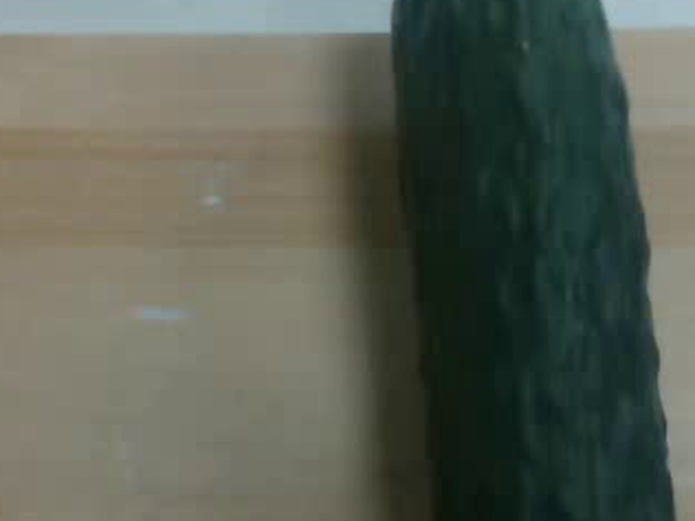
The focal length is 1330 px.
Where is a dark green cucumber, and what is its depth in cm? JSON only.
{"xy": [526, 227], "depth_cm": 20.2}
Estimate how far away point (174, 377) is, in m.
0.249
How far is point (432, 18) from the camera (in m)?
0.219
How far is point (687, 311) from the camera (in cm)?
25.2
